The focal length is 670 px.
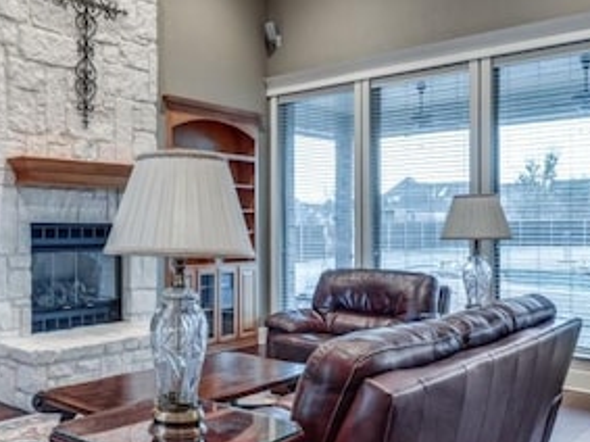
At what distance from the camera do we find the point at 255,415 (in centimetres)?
211

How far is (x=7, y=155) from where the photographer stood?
4751mm

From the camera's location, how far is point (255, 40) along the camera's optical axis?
24.3 feet

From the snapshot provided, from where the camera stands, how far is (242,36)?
7245 millimetres

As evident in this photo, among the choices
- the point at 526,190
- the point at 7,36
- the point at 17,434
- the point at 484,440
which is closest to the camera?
the point at 484,440

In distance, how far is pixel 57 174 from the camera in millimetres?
4856

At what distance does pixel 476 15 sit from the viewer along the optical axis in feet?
20.3

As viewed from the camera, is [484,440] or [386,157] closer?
[484,440]

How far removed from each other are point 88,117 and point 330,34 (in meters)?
2.84

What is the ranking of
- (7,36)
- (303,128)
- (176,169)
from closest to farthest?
(176,169) → (7,36) → (303,128)

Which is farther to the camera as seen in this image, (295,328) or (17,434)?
(295,328)

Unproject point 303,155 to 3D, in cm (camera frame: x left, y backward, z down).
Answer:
(-5, -737, -71)

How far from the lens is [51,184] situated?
4970 millimetres

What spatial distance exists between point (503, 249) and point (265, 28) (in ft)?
11.3

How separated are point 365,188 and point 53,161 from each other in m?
3.18

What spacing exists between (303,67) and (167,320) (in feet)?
19.0

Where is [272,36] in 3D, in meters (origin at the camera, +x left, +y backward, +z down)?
(0.29, -7.44, -2.03)

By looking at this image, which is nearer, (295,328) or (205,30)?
(295,328)

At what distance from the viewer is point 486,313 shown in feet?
9.08

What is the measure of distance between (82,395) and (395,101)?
14.8ft

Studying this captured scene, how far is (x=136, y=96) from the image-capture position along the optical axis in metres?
5.87

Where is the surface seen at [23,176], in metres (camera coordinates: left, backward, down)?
(2.04, -4.78, -0.34)

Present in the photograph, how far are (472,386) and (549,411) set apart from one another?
52.3 inches
